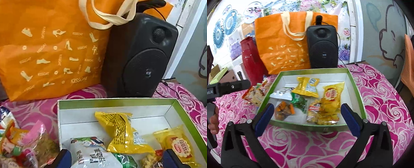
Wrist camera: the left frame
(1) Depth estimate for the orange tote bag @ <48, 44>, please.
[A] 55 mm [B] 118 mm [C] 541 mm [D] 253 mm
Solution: [D] 253 mm
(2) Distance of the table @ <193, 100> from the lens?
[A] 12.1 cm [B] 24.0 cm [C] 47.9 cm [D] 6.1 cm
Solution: [C] 47.9 cm
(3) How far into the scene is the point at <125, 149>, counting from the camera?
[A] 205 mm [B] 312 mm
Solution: [A] 205 mm
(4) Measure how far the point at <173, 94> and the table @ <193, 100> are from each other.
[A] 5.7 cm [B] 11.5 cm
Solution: [B] 11.5 cm
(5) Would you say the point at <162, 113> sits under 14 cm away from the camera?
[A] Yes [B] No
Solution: [B] No
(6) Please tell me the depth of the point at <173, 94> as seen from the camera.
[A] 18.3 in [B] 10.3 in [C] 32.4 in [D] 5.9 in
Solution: [A] 18.3 in
